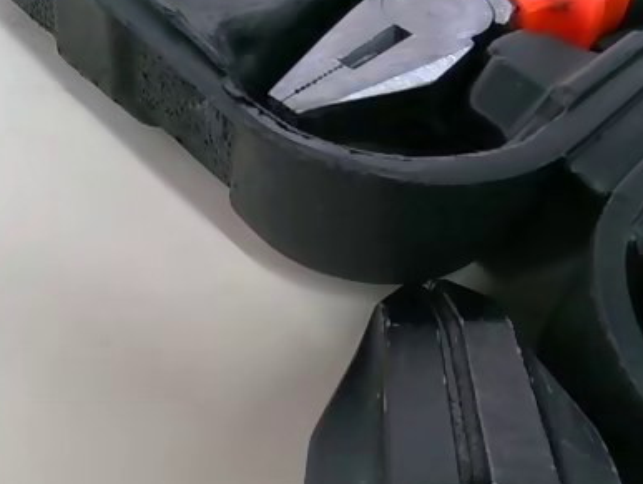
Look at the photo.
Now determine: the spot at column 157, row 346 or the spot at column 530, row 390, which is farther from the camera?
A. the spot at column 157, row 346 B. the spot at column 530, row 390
A.
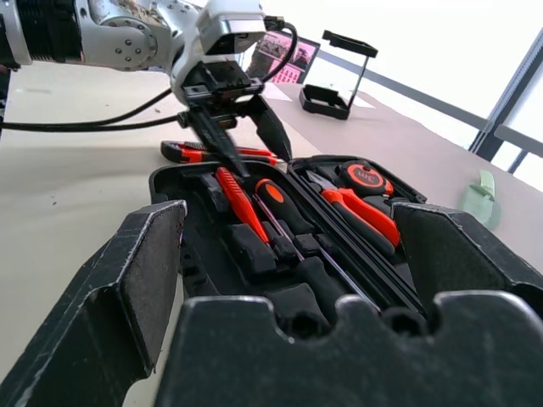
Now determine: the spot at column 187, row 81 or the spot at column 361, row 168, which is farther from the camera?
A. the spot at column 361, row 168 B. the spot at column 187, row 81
A.
